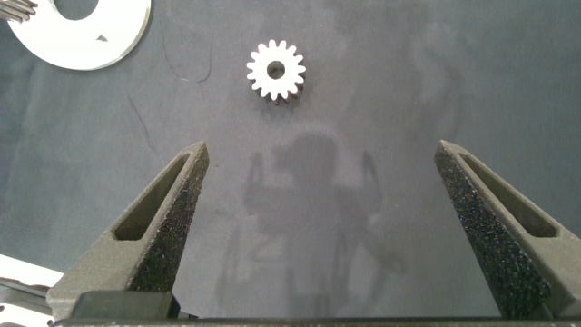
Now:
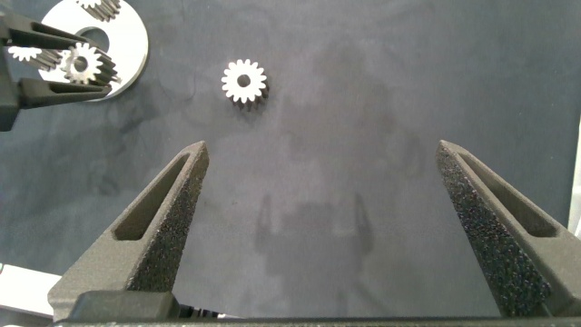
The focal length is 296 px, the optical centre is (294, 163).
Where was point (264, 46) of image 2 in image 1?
[305, 18]
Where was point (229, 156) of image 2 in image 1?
[248, 159]
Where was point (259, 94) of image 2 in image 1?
[294, 90]
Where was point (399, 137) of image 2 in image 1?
hidden
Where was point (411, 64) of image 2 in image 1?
[492, 65]
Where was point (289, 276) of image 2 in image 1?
[306, 300]
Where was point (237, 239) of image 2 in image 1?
[251, 254]
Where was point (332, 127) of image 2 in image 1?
[378, 137]
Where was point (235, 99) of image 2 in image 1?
[263, 93]
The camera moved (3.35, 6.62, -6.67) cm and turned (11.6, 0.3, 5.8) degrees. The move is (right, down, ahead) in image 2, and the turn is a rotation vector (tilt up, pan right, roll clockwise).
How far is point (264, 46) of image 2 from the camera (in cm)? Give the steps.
Same point in image 1: (305, 18)
Lens distortion: small
Corrected for the turn = (305, 18) rotated by (-11.6, -0.3, -5.8) degrees = (292, 86)
Parallax in y = 86 − 46 = 40 px
Pixels from centre = 86 − 163 = -77 px
Depth = (focal length × move down − pixels from centre × move ahead) ÷ parallax = (296 × 6.62 − (-77) × (-6.67)) ÷ 40 = (1959.52 − 513.59) ÷ 40 = 1445.93 ÷ 40 = 36.1 cm
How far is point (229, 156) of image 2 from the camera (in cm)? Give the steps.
Same point in image 1: (248, 159)
Lens distortion: small
Corrected for the turn = (248, 159) rotated by (-11.6, -0.3, -5.8) degrees = (248, 224)
Parallax in y = 224 − 156 = 68 px
Pixels from centre = 224 − 163 = 61 px
Depth = (focal length × move down − pixels from centre × move ahead) ÷ parallax = (296 × 6.62 − 61 × (-6.67)) ÷ 68 = (1959.52 − (-406.87)) ÷ 68 = 2366.39 ÷ 68 = 34.8 cm
